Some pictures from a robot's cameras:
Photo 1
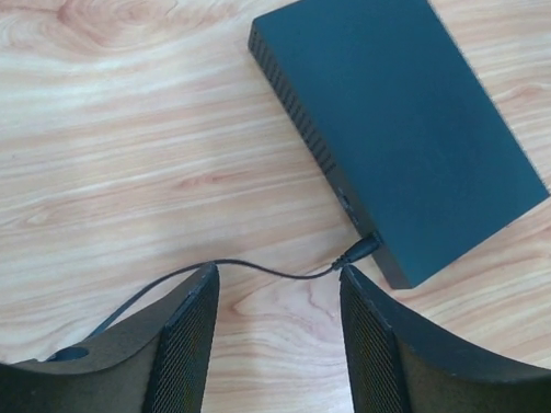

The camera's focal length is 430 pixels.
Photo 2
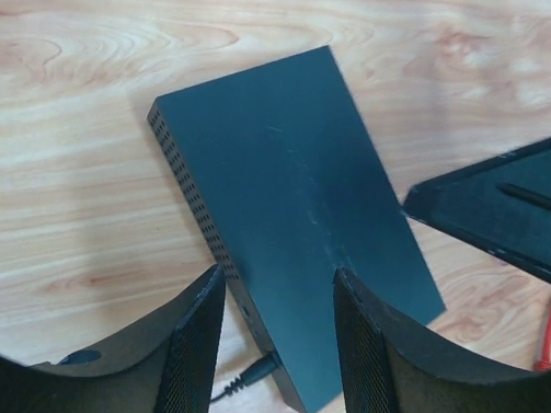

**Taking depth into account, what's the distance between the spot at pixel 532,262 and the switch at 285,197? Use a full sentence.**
As the crow flies, the spot at pixel 532,262 to the switch at 285,197 is 0.105 meters.

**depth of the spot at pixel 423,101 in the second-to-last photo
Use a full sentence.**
The spot at pixel 423,101 in the second-to-last photo sits 0.229 meters from the camera.

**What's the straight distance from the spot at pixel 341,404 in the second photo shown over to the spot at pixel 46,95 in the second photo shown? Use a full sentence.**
The 3D distance between the spot at pixel 341,404 in the second photo shown and the spot at pixel 46,95 in the second photo shown comes to 0.210 meters.

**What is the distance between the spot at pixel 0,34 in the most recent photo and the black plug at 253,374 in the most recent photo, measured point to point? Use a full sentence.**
Taking depth into account, the spot at pixel 0,34 in the most recent photo and the black plug at 253,374 in the most recent photo are 0.185 meters apart.

